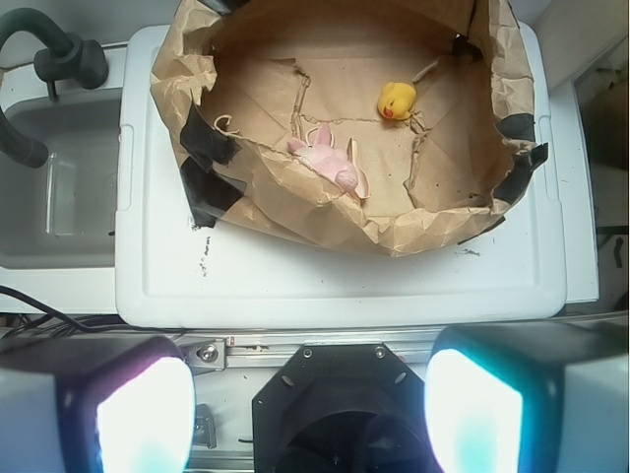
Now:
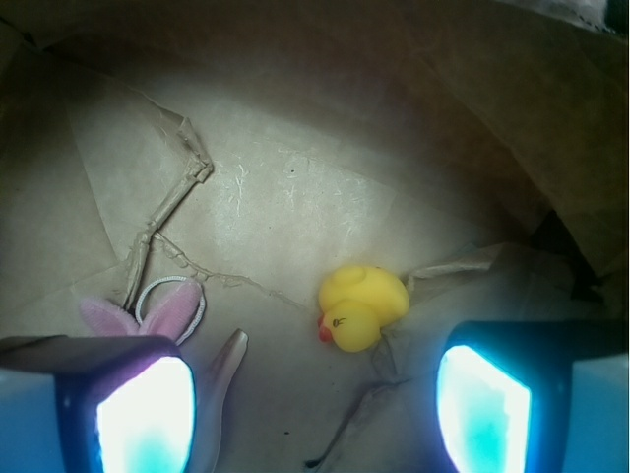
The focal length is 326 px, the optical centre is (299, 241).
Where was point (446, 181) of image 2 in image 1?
[409, 47]
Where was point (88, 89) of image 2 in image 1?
[237, 67]
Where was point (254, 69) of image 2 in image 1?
[311, 30]
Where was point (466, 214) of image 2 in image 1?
[423, 57]
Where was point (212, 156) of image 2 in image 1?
[307, 74]
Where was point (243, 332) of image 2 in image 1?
[352, 138]
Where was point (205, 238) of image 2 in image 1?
[319, 108]
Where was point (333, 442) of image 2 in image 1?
[410, 169]
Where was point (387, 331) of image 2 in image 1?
[411, 112]
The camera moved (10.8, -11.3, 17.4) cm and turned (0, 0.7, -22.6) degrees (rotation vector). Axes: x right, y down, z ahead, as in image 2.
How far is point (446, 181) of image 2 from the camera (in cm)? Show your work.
Match in image 1: (409, 47)
Lens distortion: too large to triangulate
Estimated depth ≈ 15.2 cm
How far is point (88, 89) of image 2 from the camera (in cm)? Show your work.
Match in image 1: (237, 67)
Lens distortion: too large to triangulate
Estimated depth ≈ 14.9 cm
